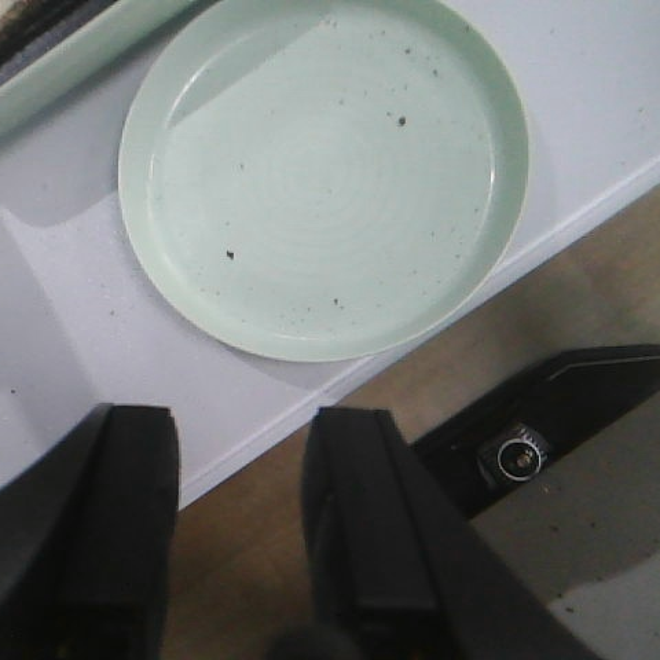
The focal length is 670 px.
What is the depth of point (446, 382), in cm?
103.4
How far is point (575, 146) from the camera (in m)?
0.306
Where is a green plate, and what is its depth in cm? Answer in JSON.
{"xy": [326, 151], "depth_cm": 32.1}
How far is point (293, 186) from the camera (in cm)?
32.2
